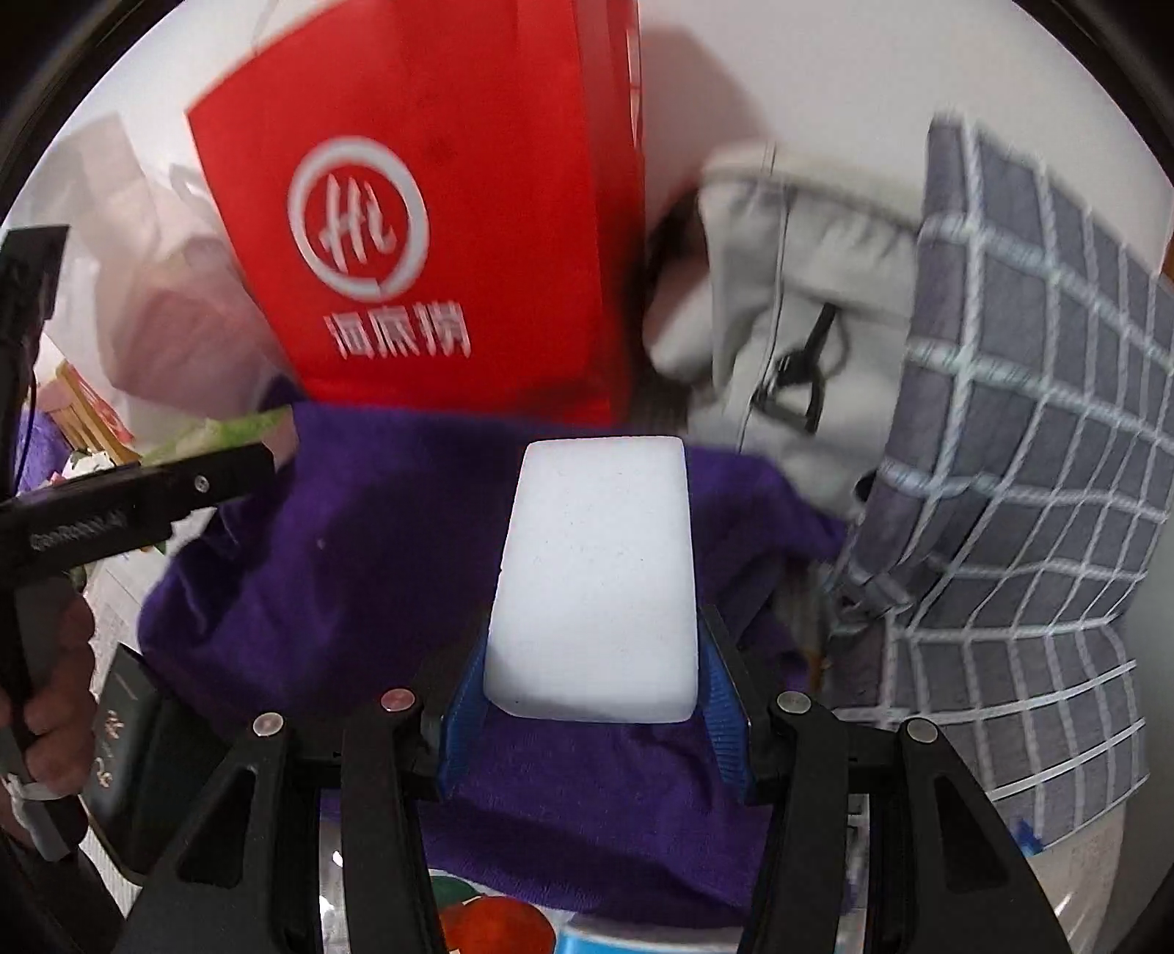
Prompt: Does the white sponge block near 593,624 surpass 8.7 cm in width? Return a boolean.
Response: False

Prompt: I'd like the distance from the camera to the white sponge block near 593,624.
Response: 10.0 cm.

